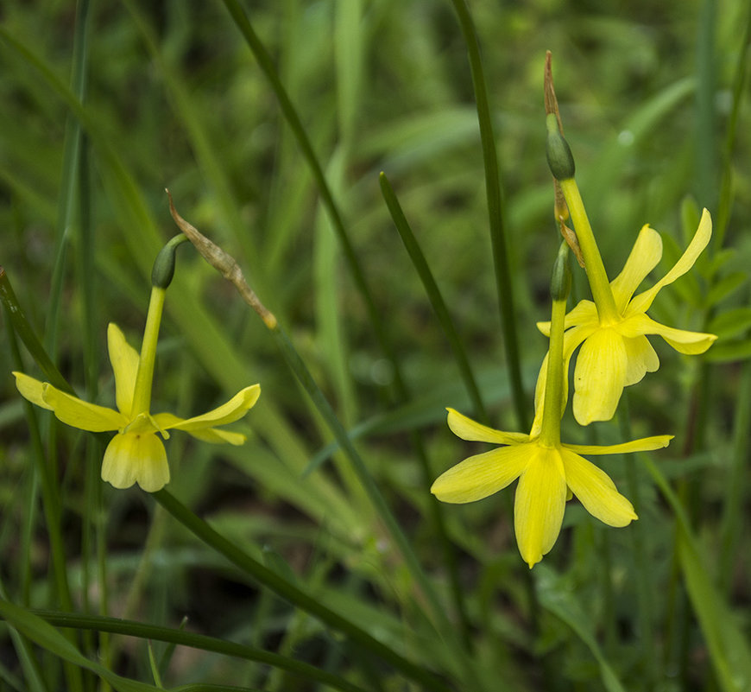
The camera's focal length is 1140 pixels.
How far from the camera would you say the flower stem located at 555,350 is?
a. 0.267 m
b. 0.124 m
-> b.
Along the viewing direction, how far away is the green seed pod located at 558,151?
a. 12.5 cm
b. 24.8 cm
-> a.
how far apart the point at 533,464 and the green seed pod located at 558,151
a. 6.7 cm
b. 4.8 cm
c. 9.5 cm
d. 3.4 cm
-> d.
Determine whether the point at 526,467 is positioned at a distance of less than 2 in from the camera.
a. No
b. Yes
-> a.
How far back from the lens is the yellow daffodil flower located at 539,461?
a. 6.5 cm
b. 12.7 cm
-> b.
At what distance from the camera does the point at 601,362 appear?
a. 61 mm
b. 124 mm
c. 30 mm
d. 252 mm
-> b.
